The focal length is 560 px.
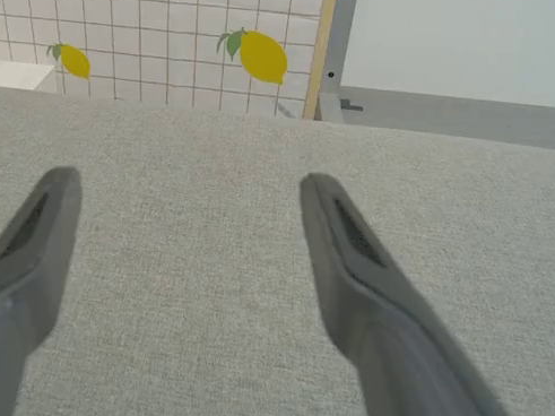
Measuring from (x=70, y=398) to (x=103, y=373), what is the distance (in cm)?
1.7

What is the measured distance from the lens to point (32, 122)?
0.386m

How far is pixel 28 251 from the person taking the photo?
3.26 inches

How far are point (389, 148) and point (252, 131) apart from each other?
10.0 cm

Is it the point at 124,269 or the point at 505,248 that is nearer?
the point at 124,269

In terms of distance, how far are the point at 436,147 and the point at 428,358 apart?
0.386m

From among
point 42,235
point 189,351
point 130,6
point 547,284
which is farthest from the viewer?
point 130,6

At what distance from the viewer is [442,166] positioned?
0.422 meters

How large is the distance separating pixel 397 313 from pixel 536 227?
1.069ft

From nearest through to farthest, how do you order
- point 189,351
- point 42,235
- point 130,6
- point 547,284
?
point 42,235
point 189,351
point 547,284
point 130,6

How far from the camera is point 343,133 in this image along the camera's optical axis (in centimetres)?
43.9

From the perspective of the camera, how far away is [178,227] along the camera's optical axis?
12.49 inches

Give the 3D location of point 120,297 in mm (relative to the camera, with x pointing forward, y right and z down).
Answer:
(271, -77, 44)

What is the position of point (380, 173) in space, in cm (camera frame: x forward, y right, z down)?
(40.0, 6.9, -2.5)

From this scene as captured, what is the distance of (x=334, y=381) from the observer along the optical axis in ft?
0.852

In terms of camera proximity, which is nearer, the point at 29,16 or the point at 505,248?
the point at 505,248

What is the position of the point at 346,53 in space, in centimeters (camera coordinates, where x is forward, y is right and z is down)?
(108.2, 13.2, -29.6)

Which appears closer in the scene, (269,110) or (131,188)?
(131,188)

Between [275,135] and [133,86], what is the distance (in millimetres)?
595

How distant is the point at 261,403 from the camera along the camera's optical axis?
245 mm

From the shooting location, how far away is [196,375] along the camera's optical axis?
249 mm

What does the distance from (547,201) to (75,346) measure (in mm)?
318

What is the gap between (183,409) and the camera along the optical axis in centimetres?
23.6
